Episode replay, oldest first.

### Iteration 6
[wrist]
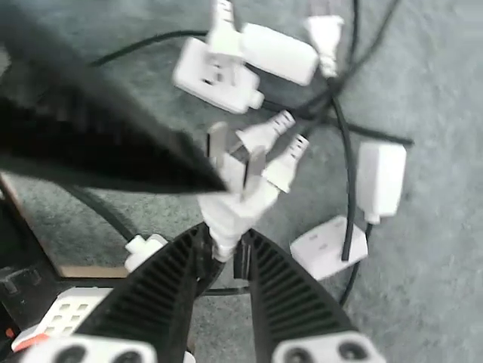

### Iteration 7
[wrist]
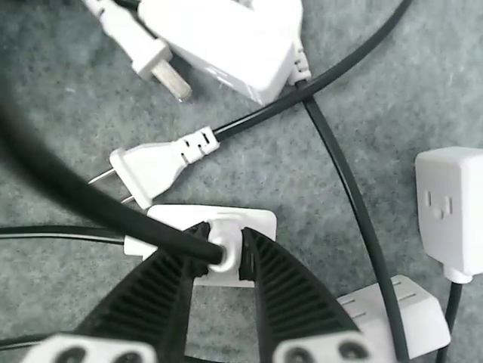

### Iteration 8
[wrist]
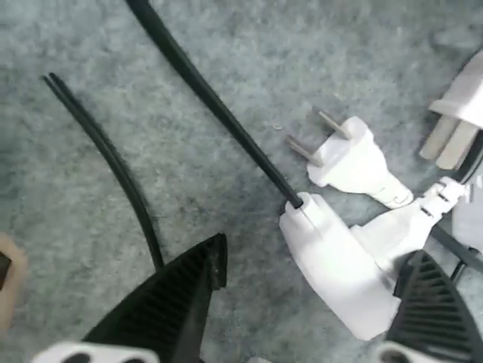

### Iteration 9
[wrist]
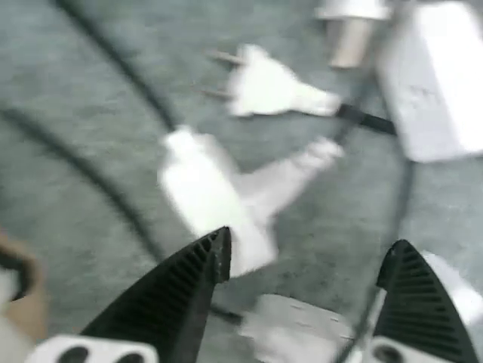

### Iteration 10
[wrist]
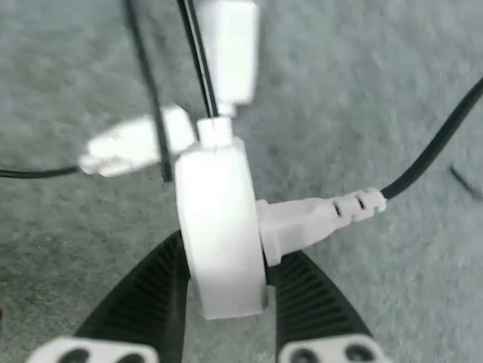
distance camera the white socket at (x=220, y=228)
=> 10.8 centimeters.
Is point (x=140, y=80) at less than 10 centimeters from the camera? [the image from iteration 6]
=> No.
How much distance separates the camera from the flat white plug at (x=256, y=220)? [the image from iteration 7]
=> 14.6 centimeters.
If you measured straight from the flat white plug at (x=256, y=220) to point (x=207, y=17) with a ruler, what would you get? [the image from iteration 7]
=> 8.0 centimeters.
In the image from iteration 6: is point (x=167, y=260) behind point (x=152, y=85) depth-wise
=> No.
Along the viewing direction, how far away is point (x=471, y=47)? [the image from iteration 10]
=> 25.1 centimeters.
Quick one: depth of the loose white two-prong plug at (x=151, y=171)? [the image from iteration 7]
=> 13.4 centimeters.
